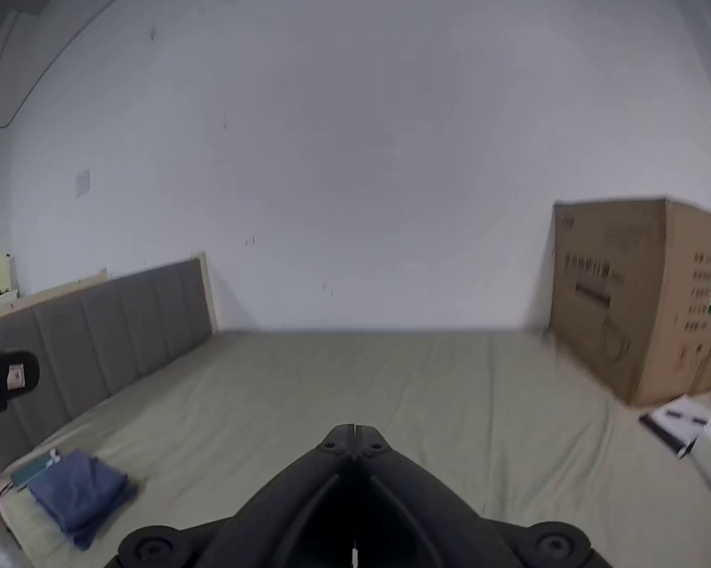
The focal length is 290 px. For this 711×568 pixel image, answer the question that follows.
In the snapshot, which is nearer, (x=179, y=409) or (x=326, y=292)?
(x=179, y=409)

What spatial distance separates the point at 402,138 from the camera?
1.016 m

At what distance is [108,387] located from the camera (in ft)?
2.173

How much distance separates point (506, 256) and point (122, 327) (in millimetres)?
1405

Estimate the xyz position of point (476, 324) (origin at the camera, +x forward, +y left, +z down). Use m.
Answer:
(1.102, -0.488, 0.156)

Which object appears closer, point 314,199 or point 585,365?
point 585,365

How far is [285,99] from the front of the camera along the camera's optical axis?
1.052 m

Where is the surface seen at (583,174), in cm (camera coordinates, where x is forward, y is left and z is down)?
(89.2, -91.6, -46.0)

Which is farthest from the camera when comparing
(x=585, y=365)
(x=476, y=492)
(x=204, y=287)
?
(x=204, y=287)

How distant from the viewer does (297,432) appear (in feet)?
1.808

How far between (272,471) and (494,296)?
38.91 inches

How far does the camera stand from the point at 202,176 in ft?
3.858

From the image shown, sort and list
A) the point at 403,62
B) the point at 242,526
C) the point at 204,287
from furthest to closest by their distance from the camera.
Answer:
the point at 204,287, the point at 403,62, the point at 242,526

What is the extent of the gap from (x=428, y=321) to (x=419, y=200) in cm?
47.2

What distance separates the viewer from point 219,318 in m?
1.302

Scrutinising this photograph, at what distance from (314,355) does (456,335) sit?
0.521 meters

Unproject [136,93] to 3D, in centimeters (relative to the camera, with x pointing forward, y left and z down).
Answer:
(112.9, 124.2, -113.3)

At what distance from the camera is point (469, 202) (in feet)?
3.352

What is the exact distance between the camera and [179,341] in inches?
40.34

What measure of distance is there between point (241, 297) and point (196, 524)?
3.423ft

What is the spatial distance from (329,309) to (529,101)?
1192 millimetres

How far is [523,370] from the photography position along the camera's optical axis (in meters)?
0.724

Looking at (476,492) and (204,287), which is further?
(204,287)
